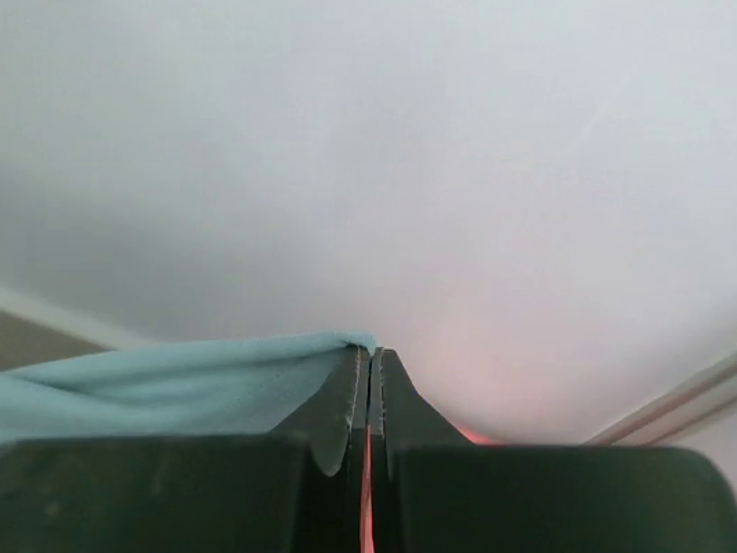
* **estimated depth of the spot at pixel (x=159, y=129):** 387 millimeters.
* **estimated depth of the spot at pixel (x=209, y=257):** 476 millimeters.
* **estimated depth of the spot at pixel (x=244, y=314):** 525 millimeters.
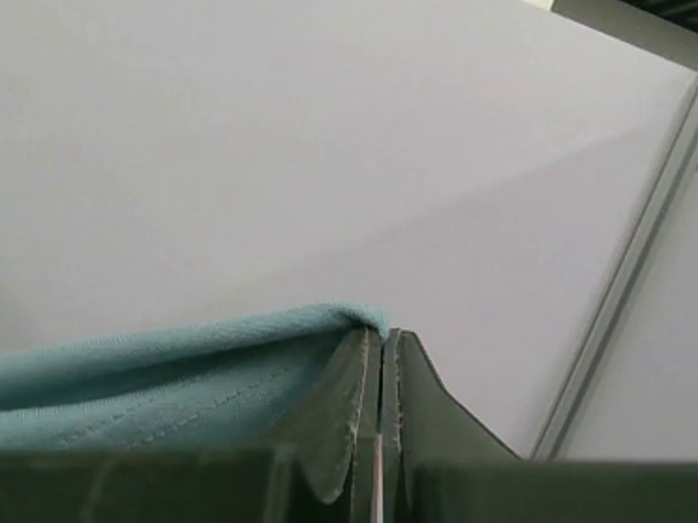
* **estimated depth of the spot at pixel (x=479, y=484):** 34 millimeters.
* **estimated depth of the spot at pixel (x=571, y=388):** 797 millimeters.
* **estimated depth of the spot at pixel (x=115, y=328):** 836 millimeters.
